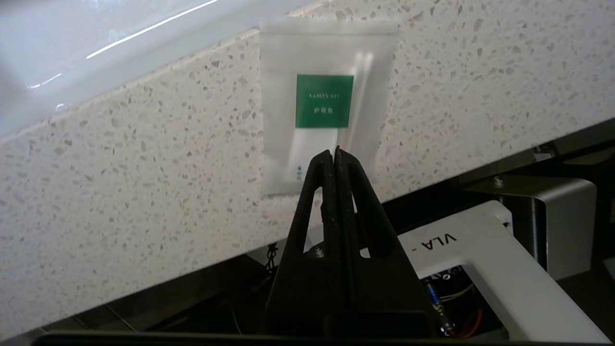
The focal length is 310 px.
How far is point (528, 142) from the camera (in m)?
0.20
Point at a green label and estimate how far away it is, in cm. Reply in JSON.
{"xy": [323, 89], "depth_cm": 16.3}
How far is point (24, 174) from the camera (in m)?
0.17
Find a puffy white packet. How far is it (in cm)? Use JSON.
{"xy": [325, 55], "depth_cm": 15.6}
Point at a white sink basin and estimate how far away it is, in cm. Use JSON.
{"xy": [82, 44], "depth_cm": 25.6}
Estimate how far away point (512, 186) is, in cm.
33.3
